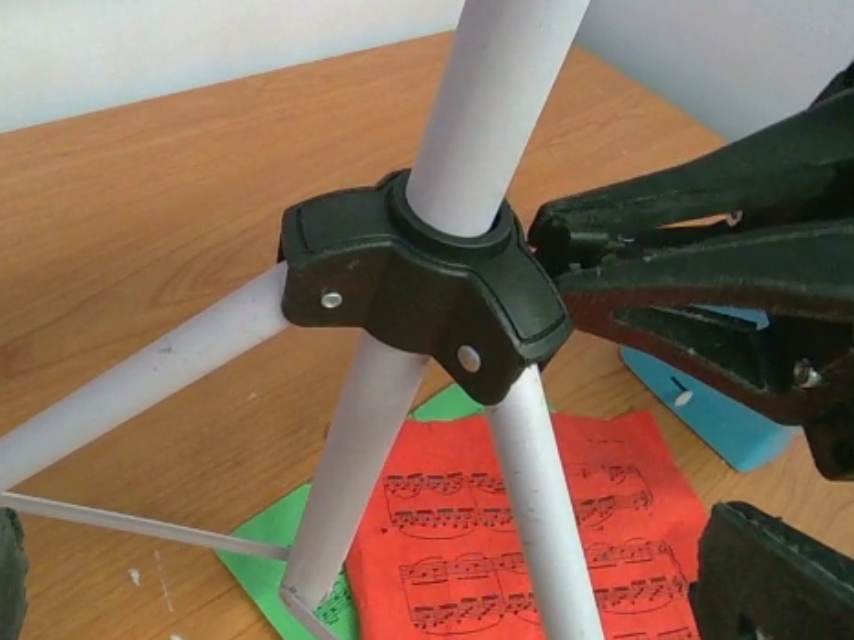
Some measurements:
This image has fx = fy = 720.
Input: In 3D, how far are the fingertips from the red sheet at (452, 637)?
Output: 10.5 inches from the fingertips.
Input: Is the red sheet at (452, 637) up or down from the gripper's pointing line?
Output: The gripper should go down.
